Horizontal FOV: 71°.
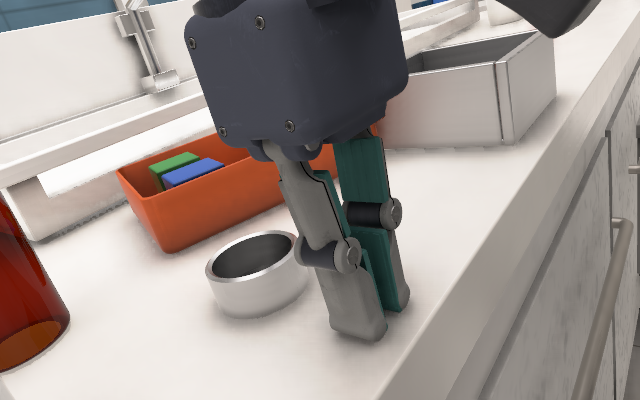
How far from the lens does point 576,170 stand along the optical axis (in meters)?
0.544

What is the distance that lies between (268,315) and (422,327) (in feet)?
0.276

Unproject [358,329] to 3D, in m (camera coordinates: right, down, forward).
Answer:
(0.017, 0.058, 0.202)

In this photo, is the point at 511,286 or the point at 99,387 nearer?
the point at 99,387

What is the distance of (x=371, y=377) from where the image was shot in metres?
0.185

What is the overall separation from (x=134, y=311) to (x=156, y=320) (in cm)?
2.6

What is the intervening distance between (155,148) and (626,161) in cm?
83.5

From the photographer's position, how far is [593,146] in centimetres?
62.5

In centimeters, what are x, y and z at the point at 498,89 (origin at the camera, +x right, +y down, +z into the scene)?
(14.3, -8.8, 36.3)

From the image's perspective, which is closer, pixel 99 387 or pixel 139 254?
pixel 99 387

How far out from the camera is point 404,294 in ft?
0.710

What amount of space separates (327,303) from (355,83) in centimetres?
10.2

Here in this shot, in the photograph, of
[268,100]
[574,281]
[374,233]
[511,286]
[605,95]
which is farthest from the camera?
[605,95]

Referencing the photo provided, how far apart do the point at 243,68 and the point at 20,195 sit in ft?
1.329

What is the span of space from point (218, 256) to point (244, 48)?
158 mm

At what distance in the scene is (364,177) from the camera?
0.204m

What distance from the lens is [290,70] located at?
0.137m

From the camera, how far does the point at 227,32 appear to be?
0.144 meters

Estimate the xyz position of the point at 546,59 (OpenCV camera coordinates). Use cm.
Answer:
(21.9, -13.6, 43.8)

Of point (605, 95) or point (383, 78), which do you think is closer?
point (383, 78)

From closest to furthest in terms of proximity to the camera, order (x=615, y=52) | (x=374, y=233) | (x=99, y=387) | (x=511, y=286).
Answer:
1. (x=374, y=233)
2. (x=99, y=387)
3. (x=511, y=286)
4. (x=615, y=52)

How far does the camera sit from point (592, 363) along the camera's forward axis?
1.407ft

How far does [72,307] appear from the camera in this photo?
315 mm
